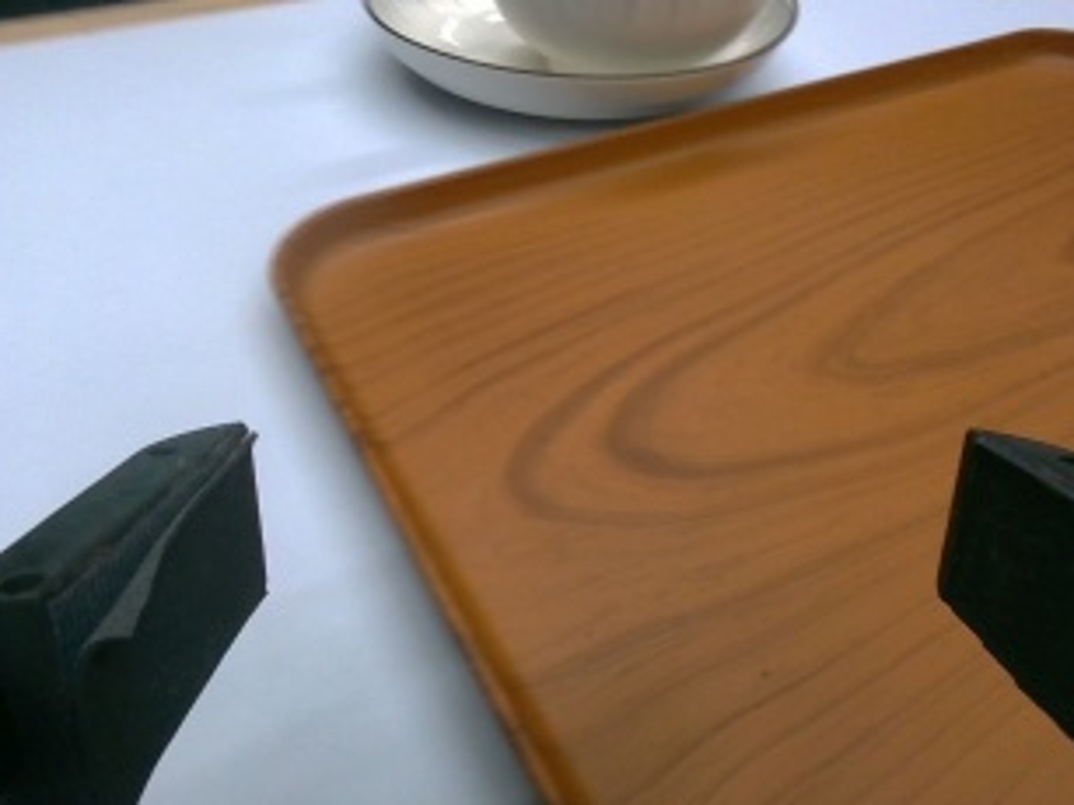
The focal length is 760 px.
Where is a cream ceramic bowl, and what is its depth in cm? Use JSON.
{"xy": [613, 36], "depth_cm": 25.9}
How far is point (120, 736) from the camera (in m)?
0.065
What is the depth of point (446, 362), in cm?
20.0
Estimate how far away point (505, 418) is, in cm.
18.7
